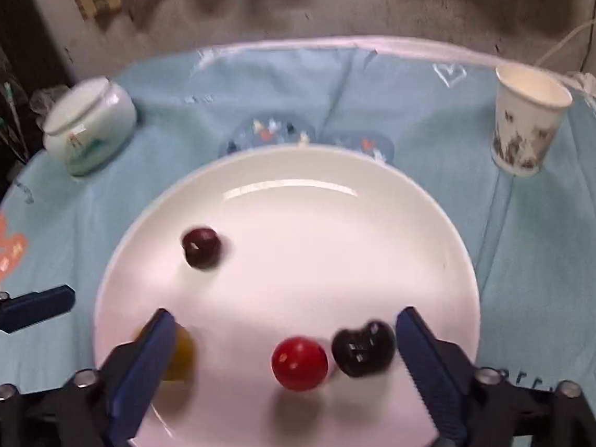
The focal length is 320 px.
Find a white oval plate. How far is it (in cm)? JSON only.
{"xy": [333, 240], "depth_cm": 22.8}
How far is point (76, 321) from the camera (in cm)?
23.1
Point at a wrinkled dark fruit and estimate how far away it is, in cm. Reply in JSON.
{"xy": [363, 353], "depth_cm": 15.6}
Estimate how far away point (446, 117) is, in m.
0.277
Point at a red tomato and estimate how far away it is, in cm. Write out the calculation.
Location: (299, 360)
Edge pixels: (271, 364), (328, 364)
Apparent size = 328 - 271 = 57 px
Physical size: about 3.1 cm
Distance from the camera = focal length * physical size / apparent size = 320 * 3.1 / 57 = 17.4 cm
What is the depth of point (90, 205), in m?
0.312
